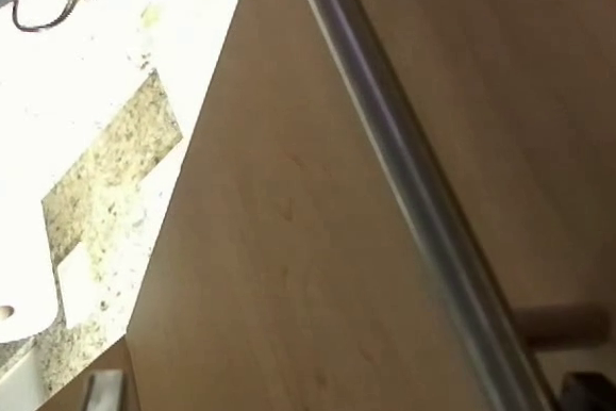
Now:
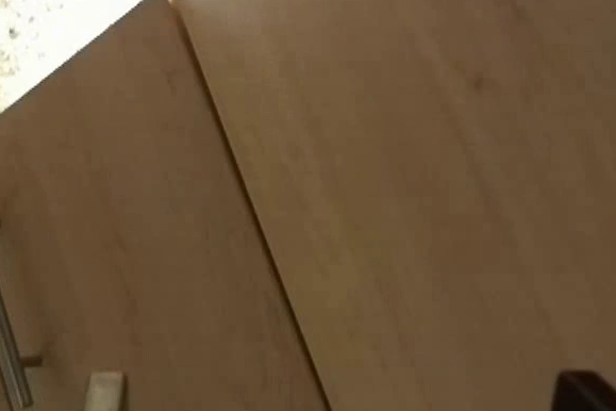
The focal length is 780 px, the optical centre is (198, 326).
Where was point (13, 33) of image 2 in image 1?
[104, 306]
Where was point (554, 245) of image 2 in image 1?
out of view
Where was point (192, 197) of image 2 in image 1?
out of view
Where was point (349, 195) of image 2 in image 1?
out of view
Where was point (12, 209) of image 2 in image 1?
out of view
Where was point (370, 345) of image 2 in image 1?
out of view
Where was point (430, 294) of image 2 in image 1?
out of view
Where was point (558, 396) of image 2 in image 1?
on the gripper
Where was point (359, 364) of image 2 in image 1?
out of view
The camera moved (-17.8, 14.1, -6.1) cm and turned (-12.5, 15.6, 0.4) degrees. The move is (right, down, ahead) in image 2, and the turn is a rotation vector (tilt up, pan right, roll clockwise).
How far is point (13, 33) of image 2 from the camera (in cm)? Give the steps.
Match in image 1: (104, 306)
Lens distortion: small
Corrected for the turn = (104, 306) rotated by (12.5, -15.6, -0.4) degrees = (-133, 124)
Disparity in x = -133 - 13 = -146 px
Pixels from centre = -133 - 198 = -331 px
Depth = (focal length · move right - pixels from centre · move ahead) / disparity = (780 · (-17.8) - (-331) · (-6.1)) / (-146) = (-13884 - 2019.1) / (-146) = -15903.1 / (-146) = 108.9 cm
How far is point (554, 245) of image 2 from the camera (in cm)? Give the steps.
Match in image 1: out of view, so can't triangulate
Depth ≈ 43.6 cm
